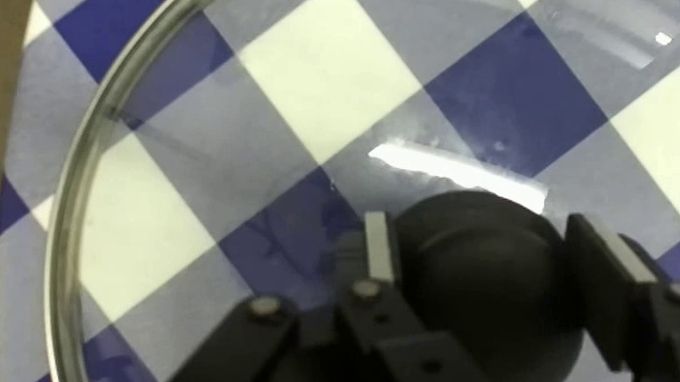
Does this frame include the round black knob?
Yes.
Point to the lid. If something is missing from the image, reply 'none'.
column 340, row 67
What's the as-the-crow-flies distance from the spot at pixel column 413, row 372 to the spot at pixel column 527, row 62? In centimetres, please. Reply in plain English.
Approximately 13.8 cm.
